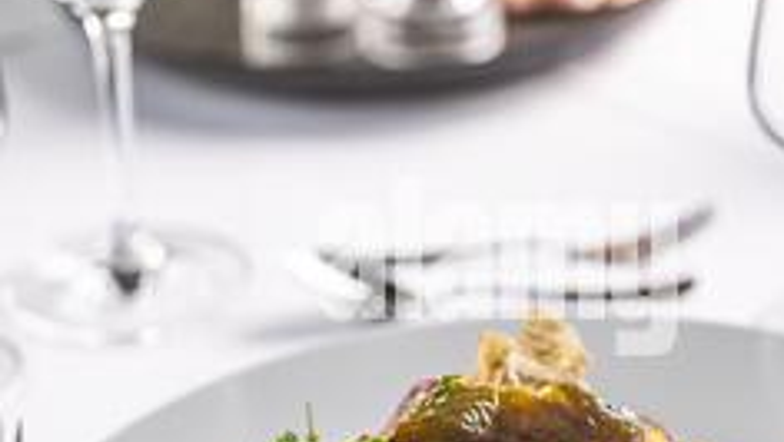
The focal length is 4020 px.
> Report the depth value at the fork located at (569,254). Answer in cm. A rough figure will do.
148 centimetres.
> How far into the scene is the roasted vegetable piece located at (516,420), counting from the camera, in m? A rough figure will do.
1.24 metres.
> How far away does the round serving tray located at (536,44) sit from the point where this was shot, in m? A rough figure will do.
1.63 metres.
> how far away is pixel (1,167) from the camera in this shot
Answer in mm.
1602 millimetres.
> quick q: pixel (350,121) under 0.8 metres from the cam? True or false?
False.
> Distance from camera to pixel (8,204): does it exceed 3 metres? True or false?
False.
